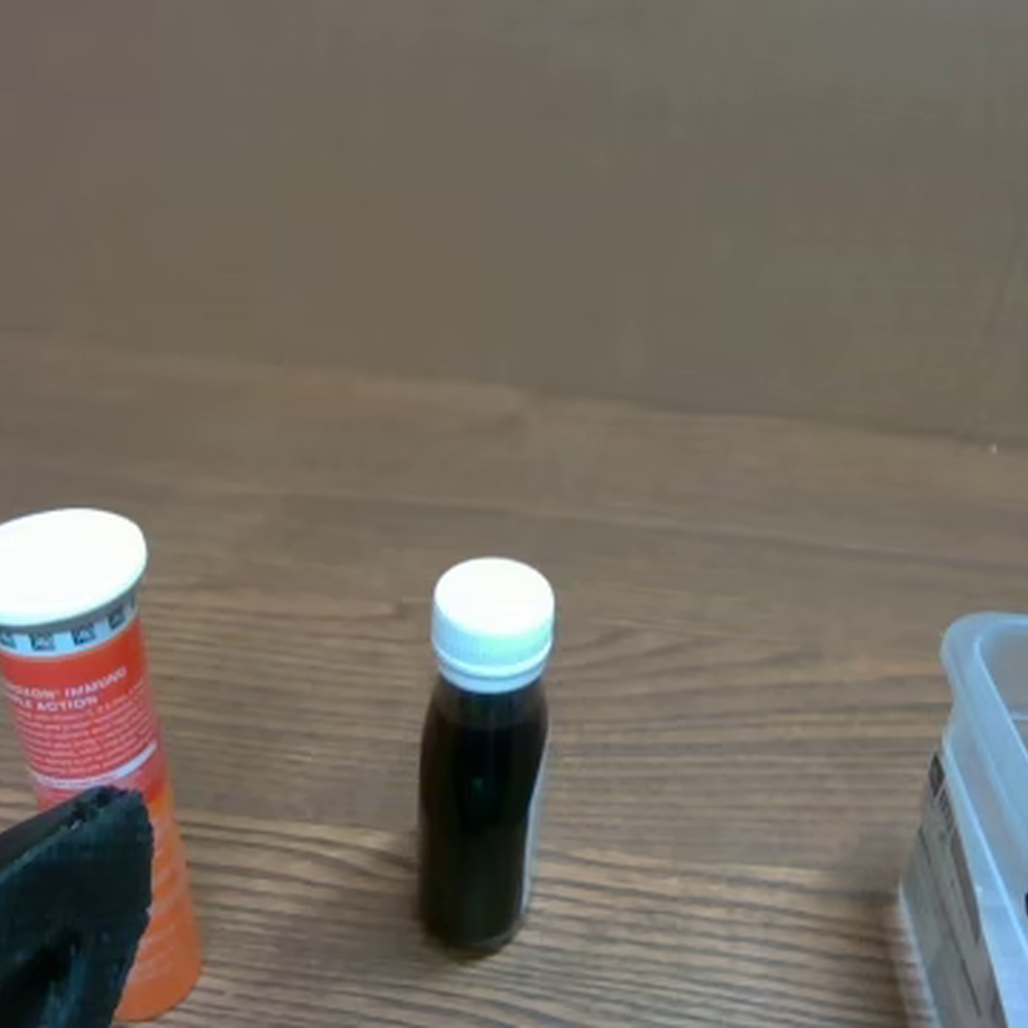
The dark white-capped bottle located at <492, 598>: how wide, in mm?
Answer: 30
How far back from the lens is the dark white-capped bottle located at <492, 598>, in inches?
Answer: 8.8
